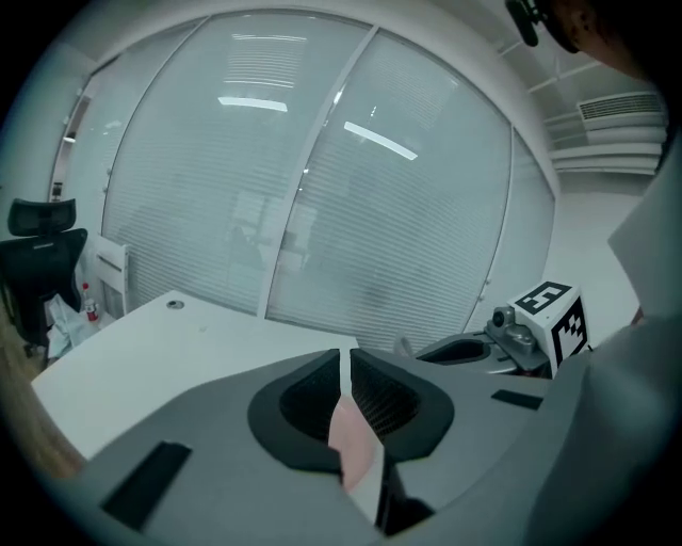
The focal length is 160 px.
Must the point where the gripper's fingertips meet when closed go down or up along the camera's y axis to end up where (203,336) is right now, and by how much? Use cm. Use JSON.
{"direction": "down", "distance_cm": 13.5}

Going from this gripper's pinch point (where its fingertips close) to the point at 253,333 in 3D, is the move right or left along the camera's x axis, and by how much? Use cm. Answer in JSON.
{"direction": "left", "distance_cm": 30.2}

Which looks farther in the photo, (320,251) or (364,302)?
(364,302)

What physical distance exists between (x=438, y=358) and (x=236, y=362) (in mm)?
451

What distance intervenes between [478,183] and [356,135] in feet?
2.15

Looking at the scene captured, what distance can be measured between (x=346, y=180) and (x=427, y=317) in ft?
2.36

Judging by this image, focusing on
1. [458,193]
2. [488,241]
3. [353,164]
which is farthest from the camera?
[488,241]

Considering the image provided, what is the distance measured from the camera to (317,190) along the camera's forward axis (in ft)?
1.71

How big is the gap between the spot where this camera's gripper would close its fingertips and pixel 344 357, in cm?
47.0

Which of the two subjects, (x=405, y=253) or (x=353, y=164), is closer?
(x=353, y=164)

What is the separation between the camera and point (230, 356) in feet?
1.15

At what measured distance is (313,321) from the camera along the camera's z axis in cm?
63.8

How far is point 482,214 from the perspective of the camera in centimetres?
65.2

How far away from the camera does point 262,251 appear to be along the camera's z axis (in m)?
0.53

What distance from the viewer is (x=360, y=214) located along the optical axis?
0.57 m

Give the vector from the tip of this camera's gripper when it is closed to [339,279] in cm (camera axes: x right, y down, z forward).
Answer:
(-1.8, -2.3, 50.3)

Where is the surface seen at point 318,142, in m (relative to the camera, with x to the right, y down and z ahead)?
(-0.085, -0.461, 0.477)

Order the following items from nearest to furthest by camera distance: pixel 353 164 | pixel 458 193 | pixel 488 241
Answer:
1. pixel 353 164
2. pixel 458 193
3. pixel 488 241

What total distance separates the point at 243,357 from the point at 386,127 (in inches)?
36.43

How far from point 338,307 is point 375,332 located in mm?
222

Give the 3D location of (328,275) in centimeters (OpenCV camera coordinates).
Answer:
(-5.0, 1.4, 60.2)

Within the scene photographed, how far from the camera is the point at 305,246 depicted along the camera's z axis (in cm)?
56.2

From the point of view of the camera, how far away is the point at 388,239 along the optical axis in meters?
0.60

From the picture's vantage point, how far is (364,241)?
1.943 feet

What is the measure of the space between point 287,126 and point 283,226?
37.3 centimetres

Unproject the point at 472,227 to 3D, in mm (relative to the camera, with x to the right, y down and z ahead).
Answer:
(652, -221, 659)

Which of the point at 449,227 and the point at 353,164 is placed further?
the point at 449,227
